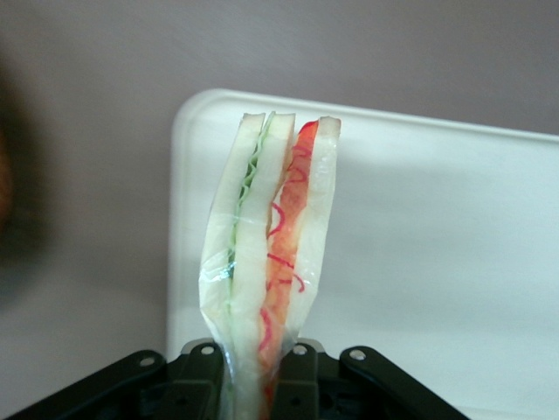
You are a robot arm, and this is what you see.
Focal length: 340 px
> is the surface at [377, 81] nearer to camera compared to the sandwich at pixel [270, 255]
no
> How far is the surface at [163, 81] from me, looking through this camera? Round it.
24 centimeters
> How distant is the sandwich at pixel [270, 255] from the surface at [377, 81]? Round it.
17 centimeters
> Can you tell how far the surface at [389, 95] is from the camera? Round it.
24 centimeters
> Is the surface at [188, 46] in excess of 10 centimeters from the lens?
yes
